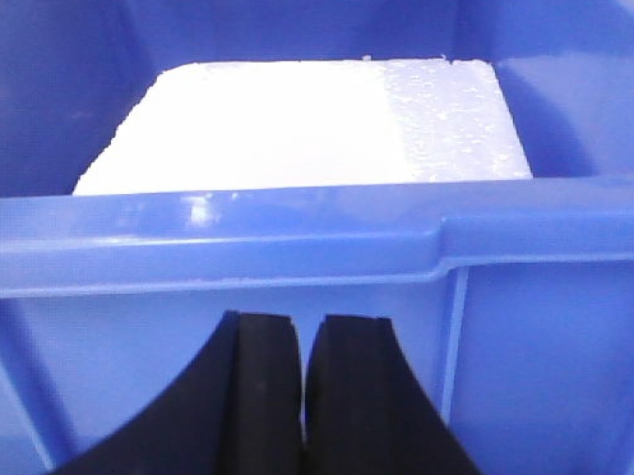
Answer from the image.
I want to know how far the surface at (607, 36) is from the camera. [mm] around 275 mm
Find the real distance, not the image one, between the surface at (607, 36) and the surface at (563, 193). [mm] around 159 mm
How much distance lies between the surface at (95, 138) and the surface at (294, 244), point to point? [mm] around 404 mm
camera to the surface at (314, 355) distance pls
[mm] around 105 mm
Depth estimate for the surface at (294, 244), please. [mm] around 122 mm
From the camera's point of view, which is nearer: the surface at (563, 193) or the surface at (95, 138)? the surface at (563, 193)
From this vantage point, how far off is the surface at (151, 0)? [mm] around 556 mm
